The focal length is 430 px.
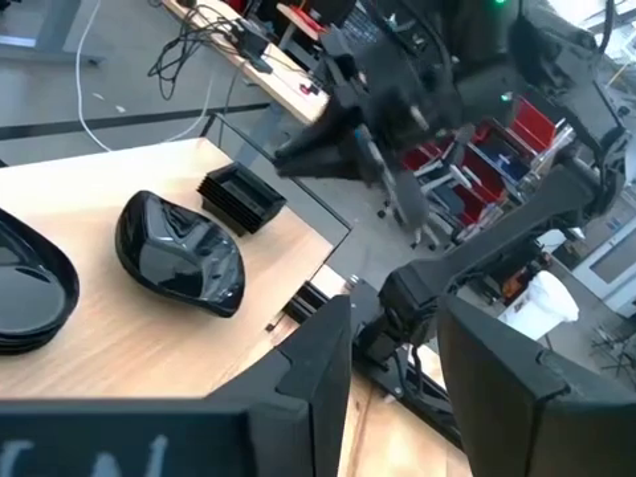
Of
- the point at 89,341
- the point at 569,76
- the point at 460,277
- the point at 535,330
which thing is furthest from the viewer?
the point at 535,330

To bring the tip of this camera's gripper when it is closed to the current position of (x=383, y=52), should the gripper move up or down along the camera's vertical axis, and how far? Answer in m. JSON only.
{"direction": "up", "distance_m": 0.155}

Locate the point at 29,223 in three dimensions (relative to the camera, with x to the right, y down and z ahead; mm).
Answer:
(-172, -9, 273)

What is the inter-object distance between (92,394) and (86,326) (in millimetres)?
41

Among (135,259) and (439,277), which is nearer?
(135,259)

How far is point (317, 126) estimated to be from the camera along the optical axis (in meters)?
0.355

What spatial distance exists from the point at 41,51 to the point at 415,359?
2.631 m

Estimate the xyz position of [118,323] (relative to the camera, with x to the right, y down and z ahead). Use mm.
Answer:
(-113, 49, 255)

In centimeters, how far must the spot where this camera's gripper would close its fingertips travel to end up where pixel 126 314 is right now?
20.6

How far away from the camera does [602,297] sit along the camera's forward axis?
4709 millimetres

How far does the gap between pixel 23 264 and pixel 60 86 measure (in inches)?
97.87

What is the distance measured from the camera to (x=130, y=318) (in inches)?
10.35

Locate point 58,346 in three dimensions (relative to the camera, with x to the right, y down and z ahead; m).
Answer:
(-0.129, 0.054, 0.226)

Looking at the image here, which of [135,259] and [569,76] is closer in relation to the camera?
[135,259]

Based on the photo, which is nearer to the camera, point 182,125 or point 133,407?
point 133,407

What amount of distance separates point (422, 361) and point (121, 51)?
310.5cm

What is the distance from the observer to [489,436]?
0.072 metres

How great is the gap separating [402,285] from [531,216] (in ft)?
0.619

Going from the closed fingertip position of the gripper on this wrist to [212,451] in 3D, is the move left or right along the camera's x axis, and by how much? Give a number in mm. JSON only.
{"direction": "left", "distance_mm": 29}

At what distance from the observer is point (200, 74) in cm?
353.2

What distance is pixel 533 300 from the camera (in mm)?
3223

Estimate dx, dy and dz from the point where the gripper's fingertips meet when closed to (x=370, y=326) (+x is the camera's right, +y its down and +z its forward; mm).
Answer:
(54, 104, 490)

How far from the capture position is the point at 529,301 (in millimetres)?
3244

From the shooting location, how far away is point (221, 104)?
3.353 metres

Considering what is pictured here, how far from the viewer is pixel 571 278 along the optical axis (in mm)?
4822

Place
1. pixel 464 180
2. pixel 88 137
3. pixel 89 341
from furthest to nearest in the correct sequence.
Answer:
pixel 464 180
pixel 88 137
pixel 89 341

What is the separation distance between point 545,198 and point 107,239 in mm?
487
